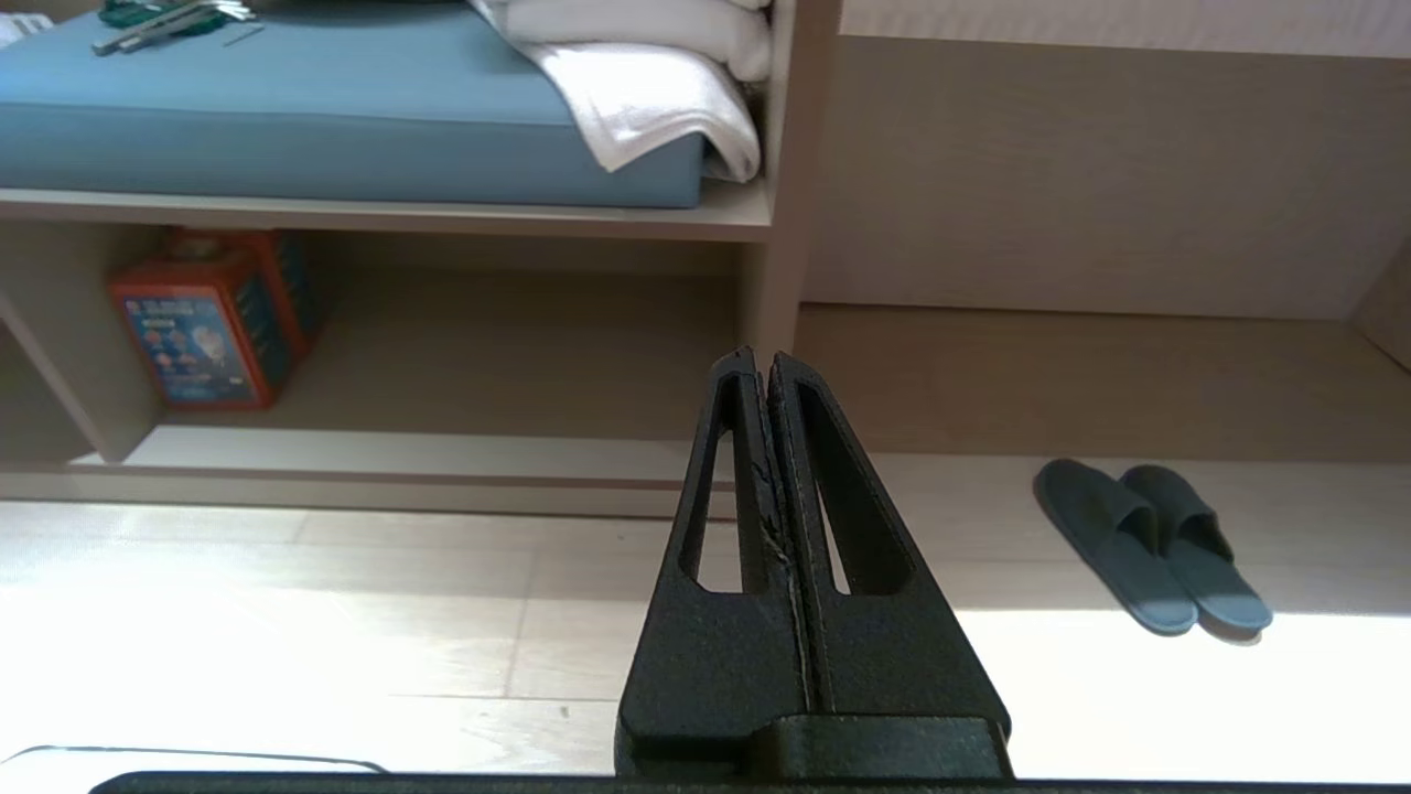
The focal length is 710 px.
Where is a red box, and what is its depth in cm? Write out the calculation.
Location: (193, 304)
Edges: (177, 262), (237, 408)
Span in pixels = √((237 - 177)² + (408 - 262)²) = 158 px
Physical span ≈ 19.7 cm
Distance = focal length · physical span / span in pixels = 710 · 19.7 / 158 = 88.5 cm
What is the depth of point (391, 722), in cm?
72.8
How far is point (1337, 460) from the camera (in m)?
1.075
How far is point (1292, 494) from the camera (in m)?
1.021
